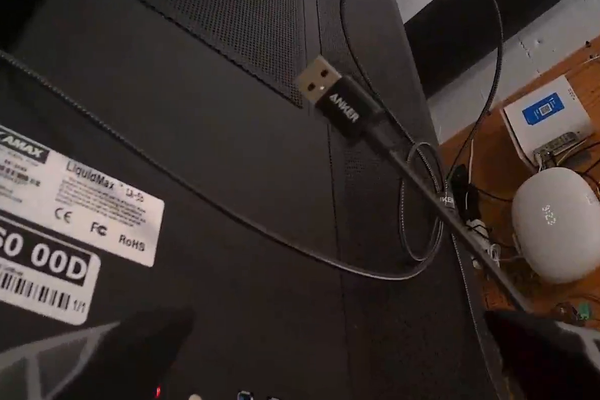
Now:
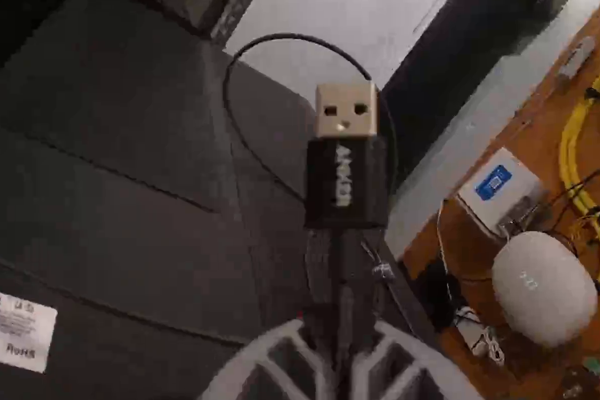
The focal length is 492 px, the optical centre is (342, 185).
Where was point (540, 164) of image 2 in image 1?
[596, 103]
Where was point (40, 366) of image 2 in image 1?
[149, 260]
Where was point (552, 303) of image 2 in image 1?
[564, 241]
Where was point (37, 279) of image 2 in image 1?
[146, 165]
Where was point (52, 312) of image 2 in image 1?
[160, 203]
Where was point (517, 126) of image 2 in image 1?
[584, 58]
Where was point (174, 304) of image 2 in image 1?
[264, 206]
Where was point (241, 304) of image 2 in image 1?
[318, 214]
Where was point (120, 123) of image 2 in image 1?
out of view
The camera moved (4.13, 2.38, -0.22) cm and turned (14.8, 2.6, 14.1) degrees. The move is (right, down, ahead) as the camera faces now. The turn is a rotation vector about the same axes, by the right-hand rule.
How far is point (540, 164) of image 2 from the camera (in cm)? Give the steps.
In image 1: (596, 103)
Lens distortion: too large to triangulate
Estimated depth ≈ 137.6 cm
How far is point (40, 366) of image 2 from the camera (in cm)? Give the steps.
In image 1: (149, 260)
Lens distortion: too large to triangulate
Estimated depth ≈ 15.8 cm
